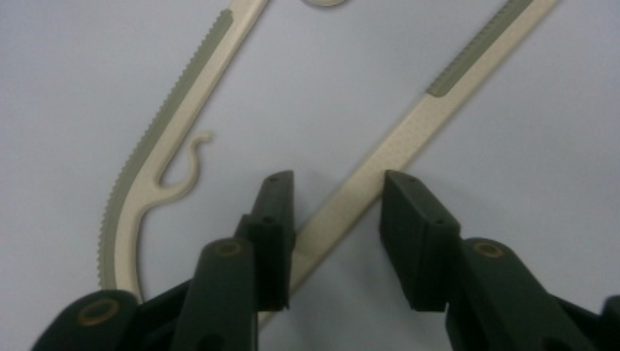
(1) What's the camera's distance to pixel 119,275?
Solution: 3.6 inches
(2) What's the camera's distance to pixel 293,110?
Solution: 3.6 inches
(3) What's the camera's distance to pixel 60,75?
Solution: 4.0 inches
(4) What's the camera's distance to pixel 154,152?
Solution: 3.7 inches
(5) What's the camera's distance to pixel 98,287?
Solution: 3.6 inches
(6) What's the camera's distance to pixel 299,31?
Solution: 4.5 inches
